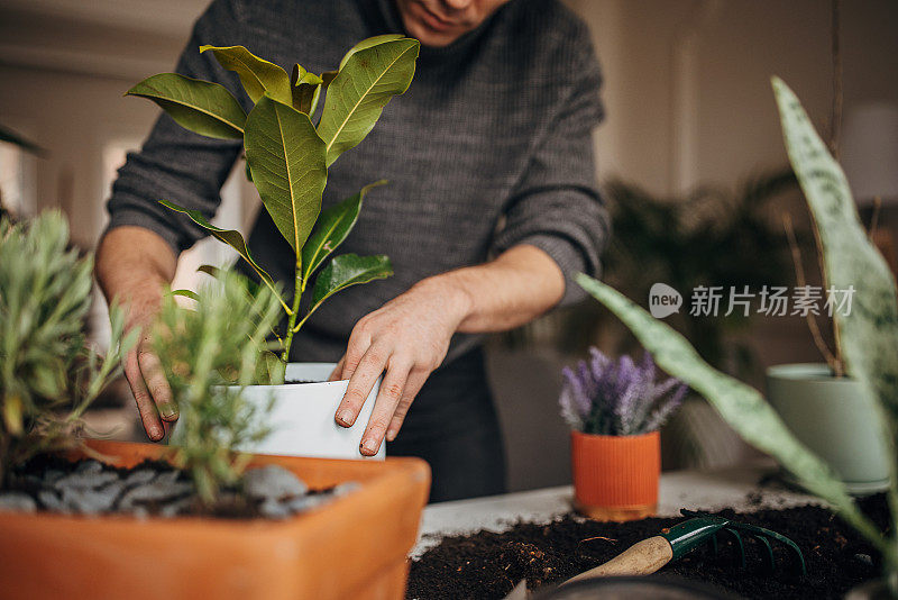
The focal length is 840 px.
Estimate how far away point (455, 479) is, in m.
1.253
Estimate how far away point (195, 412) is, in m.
0.504
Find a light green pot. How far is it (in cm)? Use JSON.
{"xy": [832, 423], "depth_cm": 97.1}
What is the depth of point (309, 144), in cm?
67.1
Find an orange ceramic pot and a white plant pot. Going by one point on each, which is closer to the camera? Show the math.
Orange ceramic pot: pixel (615, 475), depth ≈ 88.8 cm
White plant pot: pixel (308, 415), depth ≈ 66.1 cm
Compare the depths: 66.1 < 88.8
Answer: white plant pot
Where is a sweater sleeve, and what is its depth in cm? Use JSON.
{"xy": [565, 185], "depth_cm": 116.9}
